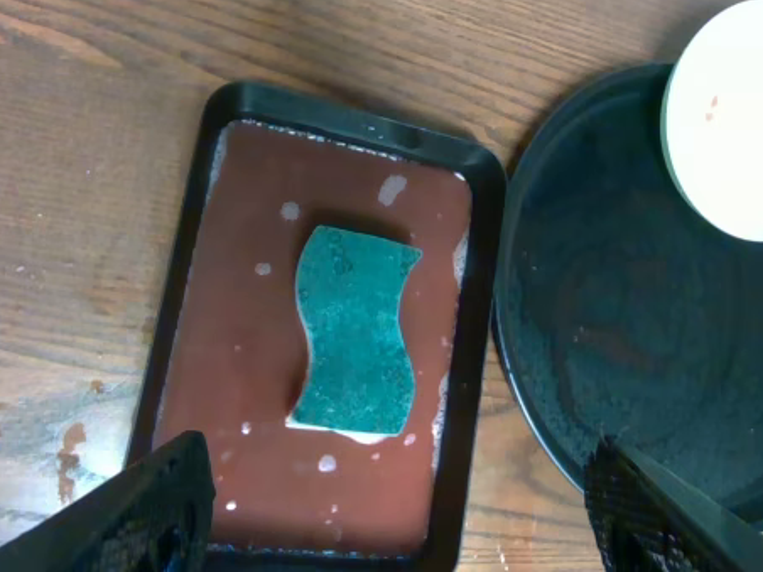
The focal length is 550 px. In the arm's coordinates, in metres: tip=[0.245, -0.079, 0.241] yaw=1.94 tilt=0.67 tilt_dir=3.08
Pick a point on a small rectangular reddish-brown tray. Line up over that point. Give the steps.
Small rectangular reddish-brown tray: at (237, 304)
Going straight down, the gripper lands at: (269, 380)
Offset right in the image ≈ -0.021 m
Offset up in the image ≈ 0.046 m
Image right, in the arm's axes = (cos(yaw), sin(yaw)) = (cos(1.94), sin(1.94)) = (-0.361, 0.933)
Image up, in the arm's axes = (-sin(yaw), cos(yaw)) = (-0.933, -0.361)
Move = offset right * image right + offset up * image up = -0.021 * (-0.361, 0.933) + 0.046 * (-0.933, -0.361) = (-0.035, -0.036) m
New position = tip + move = (0.245, -0.079) + (-0.035, -0.036) = (0.210, -0.115) m
Length of the move = sqrt((-0.035)^2 + (-0.036)^2) = 0.050 m
Lined up to begin with (within 0.02 m)? 0.050 >= 0.02, so no
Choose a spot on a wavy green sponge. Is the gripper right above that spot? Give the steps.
Wavy green sponge: at (353, 328)
Going straight down, the gripper lands at: (269, 380)
Offset right in the image ≈ 0.045 m
Offset up in the image ≈ 0.032 m
Image right, in the arm's axes = (cos(yaw), sin(yaw)) = (cos(1.94), sin(1.94)) = (-0.361, 0.933)
Image up, in the arm's axes = (-sin(yaw), cos(yaw)) = (-0.933, -0.361)
Move = offset right * image right + offset up * image up = 0.045 * (-0.361, 0.933) + 0.032 * (-0.933, -0.361) = (-0.046, 0.030) m
New position = tip + move = (0.245, -0.079) + (-0.046, 0.030) = (0.199, -0.049) m
Length of the move = sqrt((-0.046)^2 + 0.030^2) = 0.055 m
Lined up (within 0.02 m)? 0.055 >= 0.02, so no
